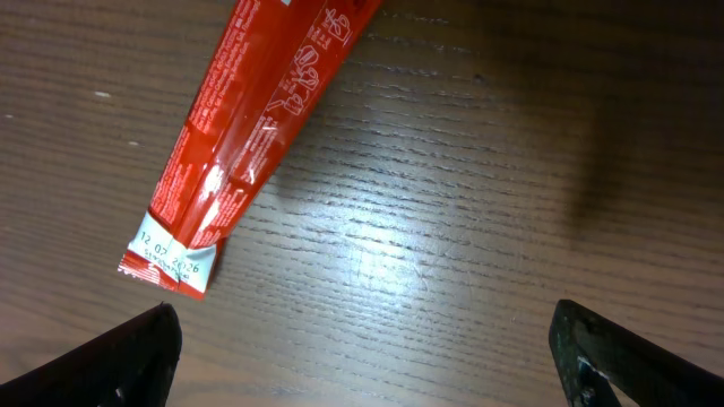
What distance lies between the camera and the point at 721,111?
88 mm

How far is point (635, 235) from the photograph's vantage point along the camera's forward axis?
0.348 feet

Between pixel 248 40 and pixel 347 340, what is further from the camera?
pixel 347 340

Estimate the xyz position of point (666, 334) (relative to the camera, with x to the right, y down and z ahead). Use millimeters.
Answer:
(100, 43, 118)

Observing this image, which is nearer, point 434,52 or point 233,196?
point 434,52

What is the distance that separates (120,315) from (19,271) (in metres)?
0.05

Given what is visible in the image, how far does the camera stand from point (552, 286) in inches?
4.68

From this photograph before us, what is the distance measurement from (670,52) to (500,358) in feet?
0.36

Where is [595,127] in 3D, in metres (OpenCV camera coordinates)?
(0.062, -0.020, 0.095)

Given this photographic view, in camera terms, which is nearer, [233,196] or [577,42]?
[577,42]

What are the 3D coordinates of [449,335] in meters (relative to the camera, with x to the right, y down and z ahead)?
(0.034, 0.050, 0.137)

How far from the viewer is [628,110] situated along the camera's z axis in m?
0.09

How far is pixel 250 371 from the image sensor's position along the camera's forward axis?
0.562 ft

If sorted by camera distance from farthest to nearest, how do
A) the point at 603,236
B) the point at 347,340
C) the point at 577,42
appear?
the point at 347,340 > the point at 603,236 > the point at 577,42

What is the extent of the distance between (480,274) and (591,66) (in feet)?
0.23

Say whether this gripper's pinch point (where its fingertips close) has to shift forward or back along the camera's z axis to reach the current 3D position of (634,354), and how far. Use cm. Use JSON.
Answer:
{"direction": "back", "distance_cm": 2.8}

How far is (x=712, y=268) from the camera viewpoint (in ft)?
0.35

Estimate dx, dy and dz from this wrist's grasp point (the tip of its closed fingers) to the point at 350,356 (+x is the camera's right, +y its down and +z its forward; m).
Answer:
(-0.003, 0.030, 0.058)

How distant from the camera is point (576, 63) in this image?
9.0cm

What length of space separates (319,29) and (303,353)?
0.420ft

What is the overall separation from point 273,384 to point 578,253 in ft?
0.47

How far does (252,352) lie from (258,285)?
0.04 m

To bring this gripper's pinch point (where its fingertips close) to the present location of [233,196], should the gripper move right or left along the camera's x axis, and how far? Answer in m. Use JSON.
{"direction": "left", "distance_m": 0.039}

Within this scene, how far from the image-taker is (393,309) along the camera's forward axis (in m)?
0.14

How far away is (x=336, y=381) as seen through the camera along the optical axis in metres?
0.16

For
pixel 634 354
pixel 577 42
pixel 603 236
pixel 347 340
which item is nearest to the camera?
pixel 634 354

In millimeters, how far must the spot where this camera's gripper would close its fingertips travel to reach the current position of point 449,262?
44
